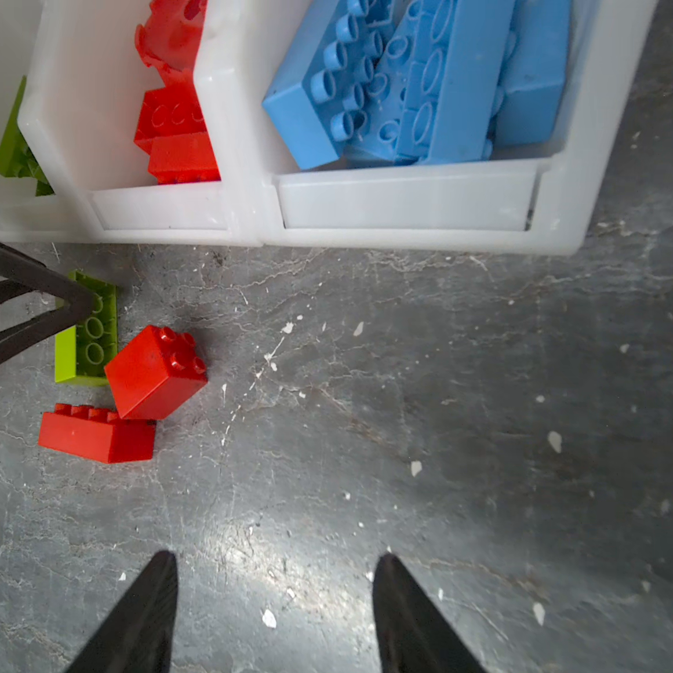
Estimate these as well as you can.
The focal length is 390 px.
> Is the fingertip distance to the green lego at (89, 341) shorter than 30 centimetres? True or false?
True
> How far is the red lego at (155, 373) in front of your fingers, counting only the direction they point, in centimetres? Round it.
Roughly 11 centimetres ahead of the tips.
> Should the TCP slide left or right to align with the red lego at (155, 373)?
Pretty sure it's left.
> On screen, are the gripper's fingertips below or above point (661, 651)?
The gripper's fingertips appear above point (661, 651) in the shot.
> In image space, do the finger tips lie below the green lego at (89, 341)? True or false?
True.
